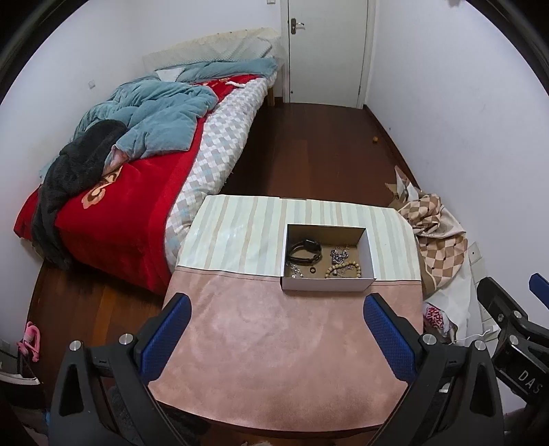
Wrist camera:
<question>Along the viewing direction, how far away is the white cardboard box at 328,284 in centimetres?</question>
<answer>37.8cm</answer>
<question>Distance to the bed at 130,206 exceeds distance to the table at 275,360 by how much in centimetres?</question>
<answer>15.3cm</answer>
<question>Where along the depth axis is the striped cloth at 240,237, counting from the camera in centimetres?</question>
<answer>49.8cm</answer>
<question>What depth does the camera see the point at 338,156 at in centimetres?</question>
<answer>141.7cm</answer>
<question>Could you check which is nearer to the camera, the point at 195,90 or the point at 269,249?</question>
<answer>The point at 269,249</answer>
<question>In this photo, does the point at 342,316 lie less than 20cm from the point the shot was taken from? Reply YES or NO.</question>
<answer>NO</answer>
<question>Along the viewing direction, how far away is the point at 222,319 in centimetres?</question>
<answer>38.6cm</answer>
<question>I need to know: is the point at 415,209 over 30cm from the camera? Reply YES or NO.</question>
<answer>YES</answer>
